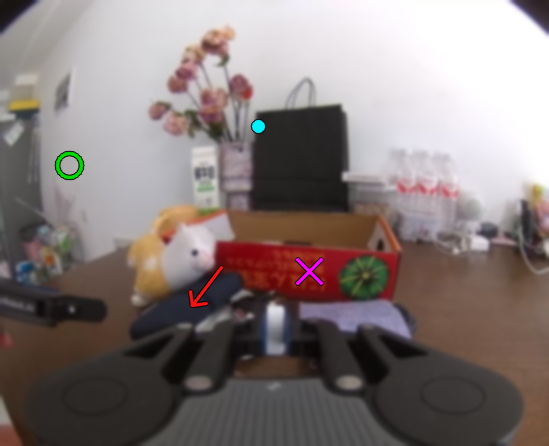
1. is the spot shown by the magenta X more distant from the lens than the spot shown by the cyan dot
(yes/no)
no
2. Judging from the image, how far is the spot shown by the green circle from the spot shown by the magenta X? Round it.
194 cm
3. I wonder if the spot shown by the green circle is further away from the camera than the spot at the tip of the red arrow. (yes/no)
yes
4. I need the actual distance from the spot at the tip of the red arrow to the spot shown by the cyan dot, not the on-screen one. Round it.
58 cm
